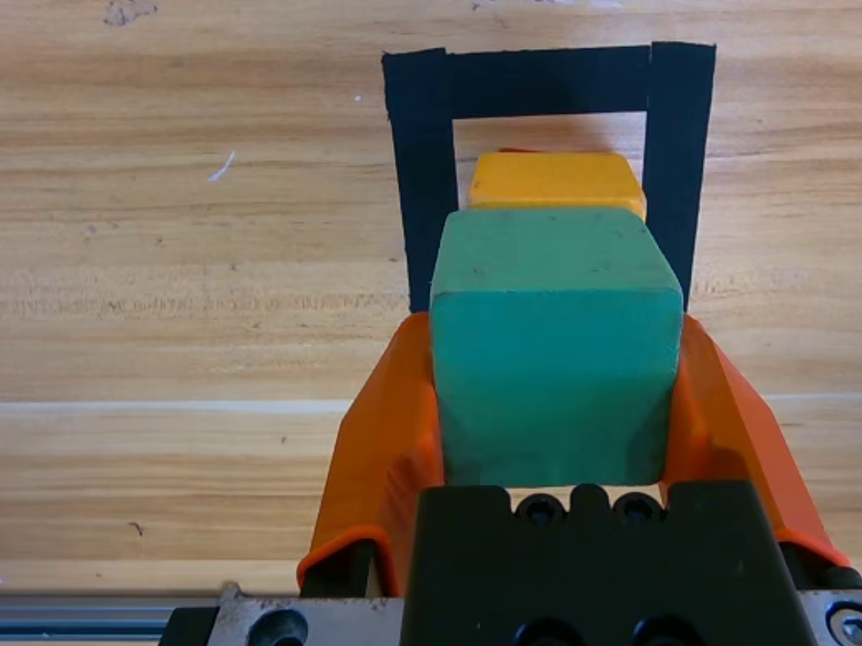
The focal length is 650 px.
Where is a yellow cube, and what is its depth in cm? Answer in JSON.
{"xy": [508, 178], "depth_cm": 15.9}
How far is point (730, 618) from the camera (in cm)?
6.5
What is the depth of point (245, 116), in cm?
21.1
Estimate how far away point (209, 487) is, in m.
0.28
